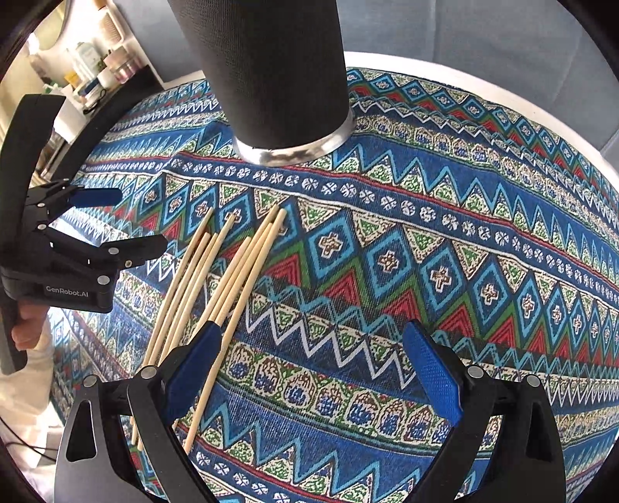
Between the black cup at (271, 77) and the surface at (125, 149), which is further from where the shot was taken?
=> the surface at (125, 149)
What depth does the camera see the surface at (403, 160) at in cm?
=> approx. 16.4 centimeters
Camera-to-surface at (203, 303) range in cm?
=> approx. 14.7 centimeters
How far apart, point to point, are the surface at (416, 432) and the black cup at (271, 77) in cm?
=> approx. 22.5 centimeters
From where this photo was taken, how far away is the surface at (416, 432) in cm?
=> approx. 9.7 centimeters
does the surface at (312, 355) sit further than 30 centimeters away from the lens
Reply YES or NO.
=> NO
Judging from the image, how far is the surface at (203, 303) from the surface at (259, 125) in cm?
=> approx. 13.2 centimeters
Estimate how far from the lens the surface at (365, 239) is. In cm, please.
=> approx. 14.5 centimeters
